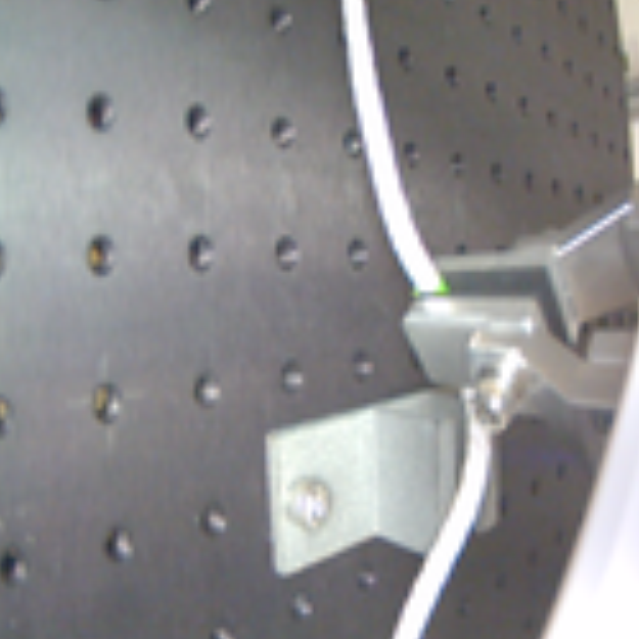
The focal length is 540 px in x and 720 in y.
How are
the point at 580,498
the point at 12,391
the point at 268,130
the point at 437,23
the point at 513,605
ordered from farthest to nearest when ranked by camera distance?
the point at 580,498
the point at 513,605
the point at 437,23
the point at 268,130
the point at 12,391

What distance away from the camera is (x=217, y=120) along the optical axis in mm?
130

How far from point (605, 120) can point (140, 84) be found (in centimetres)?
26.3

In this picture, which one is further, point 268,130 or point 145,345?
point 268,130

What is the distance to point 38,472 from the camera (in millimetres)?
103

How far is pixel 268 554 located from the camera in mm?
138

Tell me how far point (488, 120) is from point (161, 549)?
16.4 centimetres

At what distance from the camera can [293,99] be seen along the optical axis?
14.3cm

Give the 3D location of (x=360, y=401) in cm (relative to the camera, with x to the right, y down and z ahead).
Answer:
(1.2, 1.8, 15.7)

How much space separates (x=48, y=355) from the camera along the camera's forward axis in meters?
0.10

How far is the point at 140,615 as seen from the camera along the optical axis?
0.381ft

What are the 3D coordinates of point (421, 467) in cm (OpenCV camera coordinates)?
(2.8, 3.0, 14.1)

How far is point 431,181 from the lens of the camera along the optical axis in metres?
0.18

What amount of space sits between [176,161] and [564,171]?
19.2 cm

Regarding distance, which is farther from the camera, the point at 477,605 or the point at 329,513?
the point at 477,605

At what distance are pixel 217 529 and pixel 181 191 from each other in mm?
64

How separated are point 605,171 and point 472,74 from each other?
0.13 m

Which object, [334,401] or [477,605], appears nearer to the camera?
[334,401]

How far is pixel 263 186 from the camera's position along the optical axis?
138 mm

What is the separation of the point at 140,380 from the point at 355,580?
8.1 centimetres

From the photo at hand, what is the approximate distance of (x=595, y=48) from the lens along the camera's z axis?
269 mm

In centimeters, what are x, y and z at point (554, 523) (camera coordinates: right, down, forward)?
(11.1, 7.3, 23.1)

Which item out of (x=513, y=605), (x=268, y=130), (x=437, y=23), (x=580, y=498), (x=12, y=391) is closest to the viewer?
(x=12, y=391)
